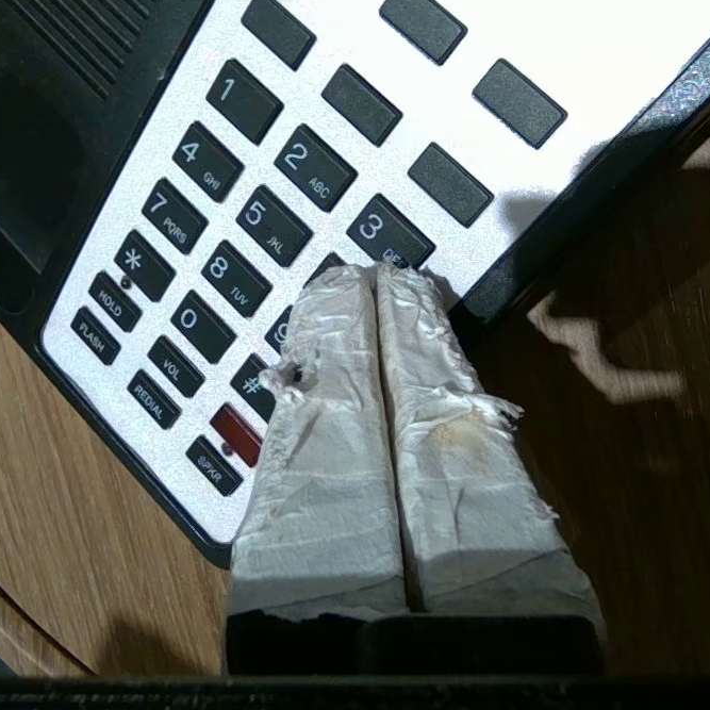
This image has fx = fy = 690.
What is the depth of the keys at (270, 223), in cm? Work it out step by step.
True size ≈ 1.5 cm
Edge pixels: (248, 201), (300, 252)
Size in pixels = √((300 − 248)² + (252 − 201)²) = 73 px
Depth = focal length × true size / size in pixels = 690 × 1.5 / 73 = 14.2 cm
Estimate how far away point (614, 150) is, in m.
0.109
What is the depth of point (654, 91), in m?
0.104
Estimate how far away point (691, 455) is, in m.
0.154
